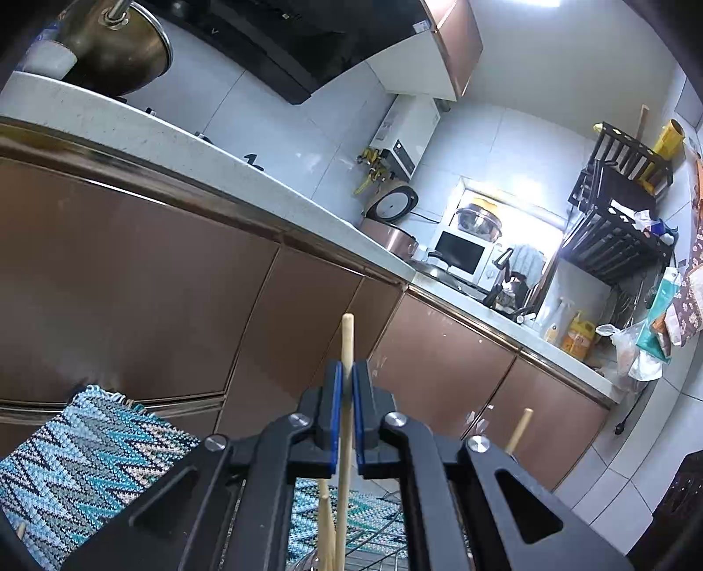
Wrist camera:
Where in the image do you see an upright chopstick, and how far from the camera (in m)?
=> 347,352, 0.13m
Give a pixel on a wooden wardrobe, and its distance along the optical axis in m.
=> I can't find the wooden wardrobe in this picture.
